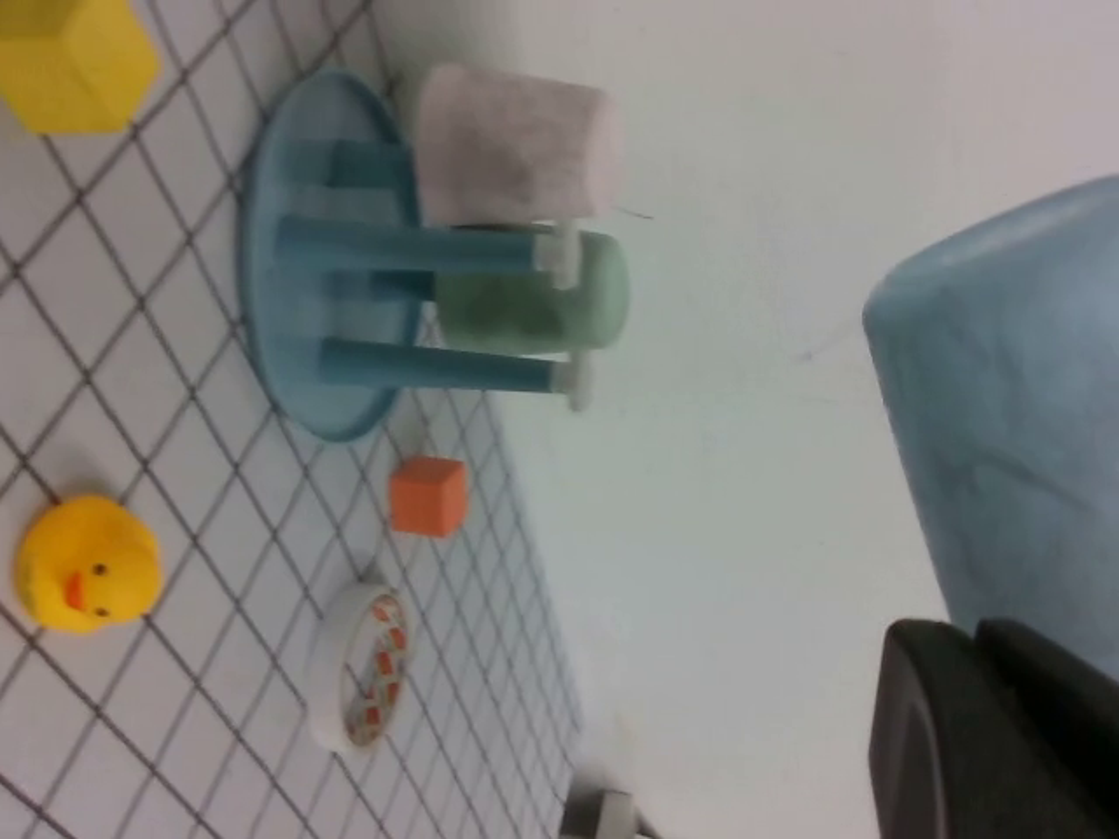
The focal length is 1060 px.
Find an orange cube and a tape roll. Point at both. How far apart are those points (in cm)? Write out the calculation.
Orange cube: pixel (429, 485), depth: about 63.4 cm
Tape roll: pixel (352, 726), depth: about 60.1 cm
Gap across the image: about 14.0 cm
Depth gap = 63.4 - 60.1 = 3.3 cm
Total distance = sqrt(gap across the image^2 + depth gap^2) = sqrt(14.0^2 + 3.3^2) = 14.4 cm
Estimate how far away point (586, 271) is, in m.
0.531
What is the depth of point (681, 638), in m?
1.021
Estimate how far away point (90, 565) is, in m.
0.349
